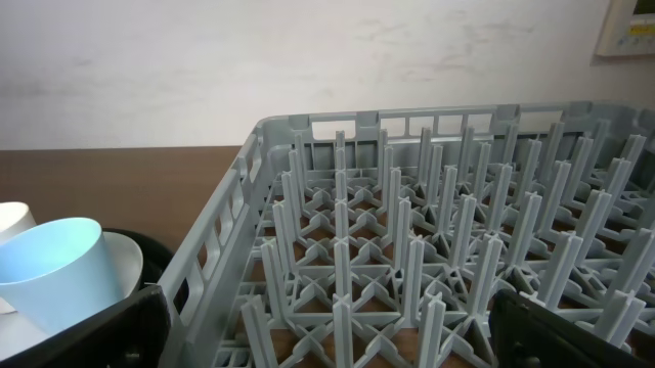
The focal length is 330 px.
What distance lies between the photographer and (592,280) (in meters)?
0.286

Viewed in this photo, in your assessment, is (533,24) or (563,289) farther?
(533,24)

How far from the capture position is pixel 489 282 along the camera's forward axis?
24.5 cm

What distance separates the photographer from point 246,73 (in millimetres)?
586

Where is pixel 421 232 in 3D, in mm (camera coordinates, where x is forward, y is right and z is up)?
(371, 108, -55)

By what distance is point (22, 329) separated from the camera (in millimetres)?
296

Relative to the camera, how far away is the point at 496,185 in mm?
326

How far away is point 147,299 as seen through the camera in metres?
0.085

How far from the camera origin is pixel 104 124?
0.665 meters

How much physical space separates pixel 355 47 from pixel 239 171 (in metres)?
0.328

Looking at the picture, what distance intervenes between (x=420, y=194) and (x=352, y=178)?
9.7 centimetres

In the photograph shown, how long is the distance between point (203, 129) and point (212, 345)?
0.492 meters

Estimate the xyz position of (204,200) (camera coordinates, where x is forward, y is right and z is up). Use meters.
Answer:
(0.484, -0.175, -0.026)

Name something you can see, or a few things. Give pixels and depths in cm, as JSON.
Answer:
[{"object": "grey dishwasher rack", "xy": [307, 127], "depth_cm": 47.1}]

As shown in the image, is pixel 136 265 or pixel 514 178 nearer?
pixel 136 265

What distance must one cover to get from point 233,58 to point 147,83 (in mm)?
178

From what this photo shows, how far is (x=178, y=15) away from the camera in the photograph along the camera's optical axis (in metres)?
0.551

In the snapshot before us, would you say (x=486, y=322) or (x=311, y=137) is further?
(x=311, y=137)
